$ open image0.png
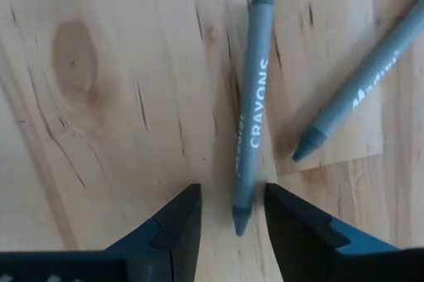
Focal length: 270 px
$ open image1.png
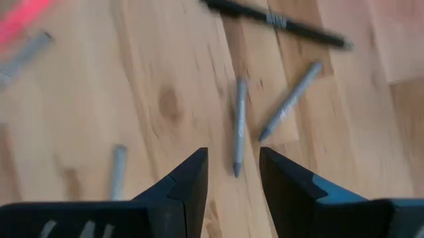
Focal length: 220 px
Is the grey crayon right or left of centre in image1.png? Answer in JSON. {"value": "right"}
